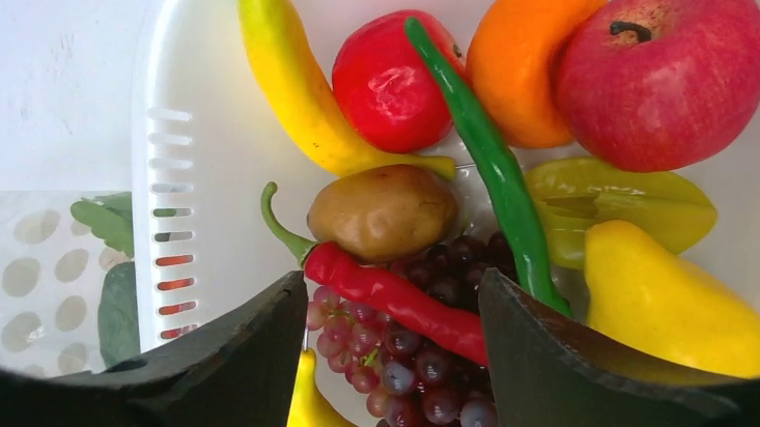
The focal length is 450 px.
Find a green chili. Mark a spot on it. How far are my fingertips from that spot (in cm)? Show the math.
Where the fingertips would meet: pixel (392, 279), depth ≈ 14.9 cm
Green chili: pixel (485, 149), depth ≈ 21.9 cm
Forward = object depth - fingertip depth = 21.9 - 14.9 = 7.0 cm
Right of the fingertips ≈ 4.5 cm
Down from the fingertips ≈ -5.5 cm
Straight-line distance = √(forward² + right² + down²) = √(7.0² + 4.5² + (-5.5)²) = 10.0 cm
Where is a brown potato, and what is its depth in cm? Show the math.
Location: (382, 211)
Edge pixels: (313, 234), (453, 194)
Size in pixels = √((453 - 313)² + (234 - 194)²) = 146 px
True size ≈ 8.4 cm
Depth = focal length × true size / size in pixels = 450 × 8.4 / 146 = 25.9 cm
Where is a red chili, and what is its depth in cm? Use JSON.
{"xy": [392, 295], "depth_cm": 23.5}
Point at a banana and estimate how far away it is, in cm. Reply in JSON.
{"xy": [289, 72], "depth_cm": 23.2}
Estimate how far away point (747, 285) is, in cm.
21.2
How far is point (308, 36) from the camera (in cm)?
25.2
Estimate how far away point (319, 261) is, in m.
0.242
